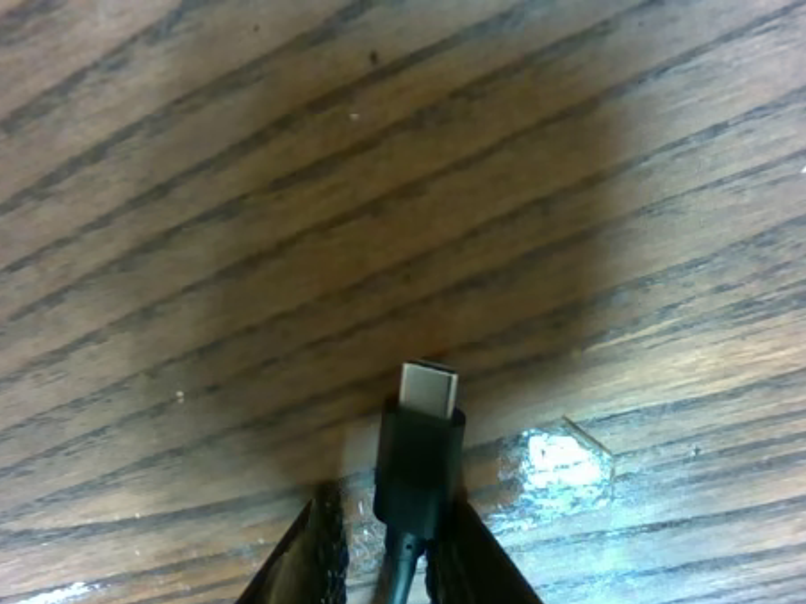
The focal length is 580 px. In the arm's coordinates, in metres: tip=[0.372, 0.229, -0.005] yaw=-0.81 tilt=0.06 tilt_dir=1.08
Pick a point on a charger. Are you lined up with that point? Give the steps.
Charger: pixel (421, 428)
Where the gripper would land: (403, 530)
Error right in the image ≈ 0.003 m
Error up in the image ≈ 0.022 m
Image right, in the arm's axes = (cos(yaw), sin(yaw)) = (cos(-0.81), sin(-0.81)) = (0.689, -0.724)
Image up, in the arm's axes = (-sin(yaw), cos(yaw)) = (0.724, 0.689)
Move = error right * image right + error up * image up = 0.003 * (0.689, -0.724) + 0.022 * (0.724, 0.689) = (0.018, 0.013) m
Goal = tip + move = (0.372, 0.229) + (0.018, 0.013) = (0.390, 0.242) m
Distance to move = sqrt(0.018^2 + 0.013^2) = 0.022 m
Lined up (within 0.02 m)? 0.022 >= 0.02, so no
